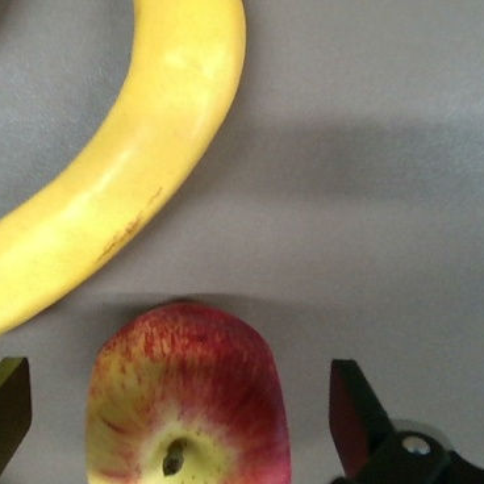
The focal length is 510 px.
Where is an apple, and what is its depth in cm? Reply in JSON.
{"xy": [188, 407], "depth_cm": 14.6}
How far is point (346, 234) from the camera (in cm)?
20.2
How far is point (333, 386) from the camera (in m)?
0.147
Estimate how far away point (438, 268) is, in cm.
20.4
